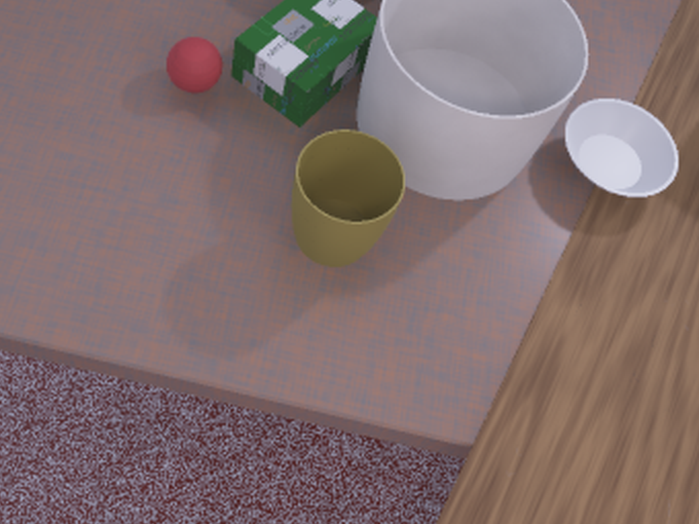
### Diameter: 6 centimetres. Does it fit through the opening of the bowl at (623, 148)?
Yes

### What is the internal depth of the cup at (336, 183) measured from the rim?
7 centimetres

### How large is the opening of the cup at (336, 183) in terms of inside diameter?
7 centimetres

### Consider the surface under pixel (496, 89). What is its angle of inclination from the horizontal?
1°

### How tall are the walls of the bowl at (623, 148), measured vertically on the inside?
2 centimetres

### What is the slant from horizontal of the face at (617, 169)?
0°

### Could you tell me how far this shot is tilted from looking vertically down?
29°

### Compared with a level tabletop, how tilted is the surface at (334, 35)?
0°

